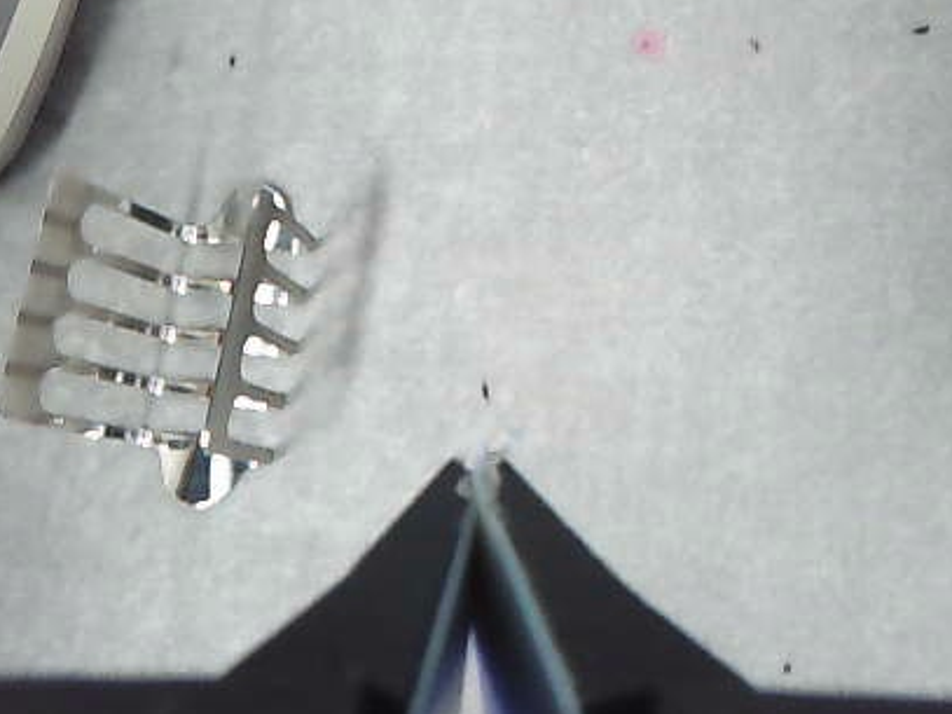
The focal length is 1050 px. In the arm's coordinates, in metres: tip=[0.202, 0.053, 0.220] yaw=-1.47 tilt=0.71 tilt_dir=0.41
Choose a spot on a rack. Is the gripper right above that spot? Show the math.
Rack: pixel (176, 335)
Spot straight below the gripper: (657, 554)
Offset right in the image ≈ -0.166 m
Offset up in the image ≈ 0.075 m
Image right, in the arm's axes = (cos(yaw), sin(yaw)) = (cos(-1.47), sin(-1.47)) = (0.101, -0.995)
Image up, in the arm's axes = (-sin(yaw), cos(yaw)) = (0.995, 0.101)
Move = offset right · image right + offset up · image up = -0.166 · (0.101, -0.995) + 0.075 · (0.995, 0.101) = (0.058, 0.173) m
Goal = tip + move = (0.202, 0.053) + (0.058, 0.173) = (0.260, 0.226) m
Length of the move = √(0.058² + 0.173²) = 0.182 m
Lined up (within 0.02 m)? 0.182 ≥ 0.02, so no
